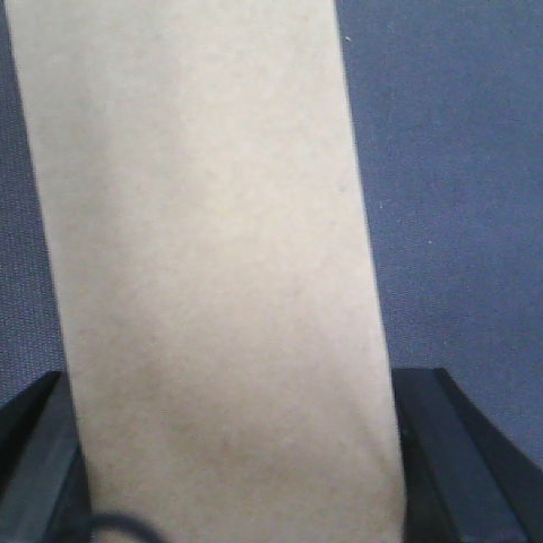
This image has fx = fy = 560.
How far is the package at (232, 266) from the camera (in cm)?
8.7
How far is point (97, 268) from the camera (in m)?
0.09
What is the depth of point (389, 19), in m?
0.38
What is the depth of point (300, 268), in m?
0.09
